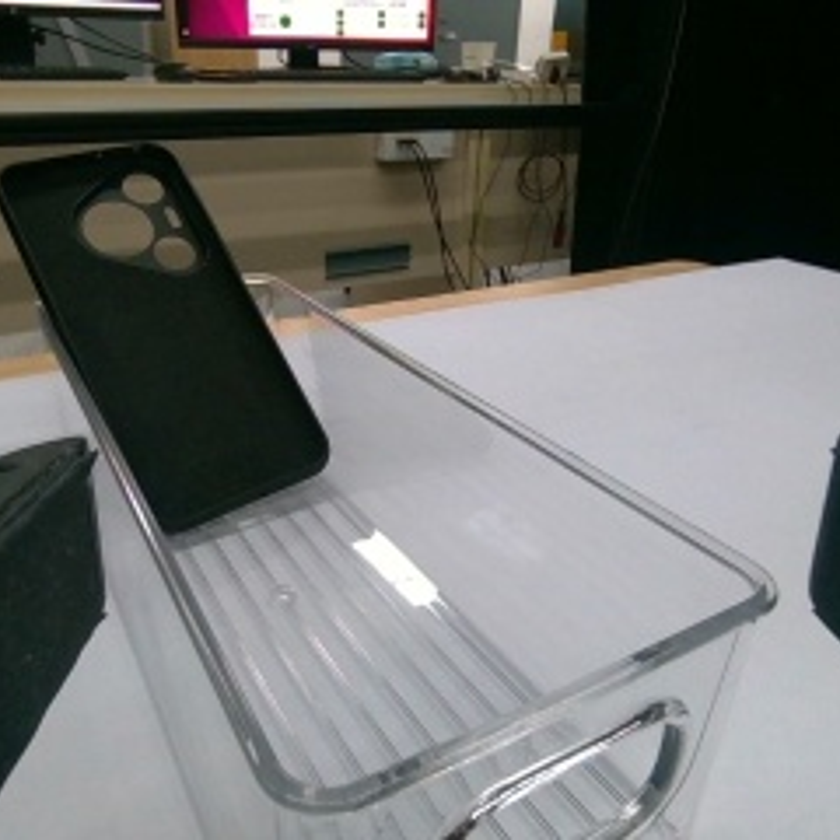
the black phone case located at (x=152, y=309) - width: 0.077 m
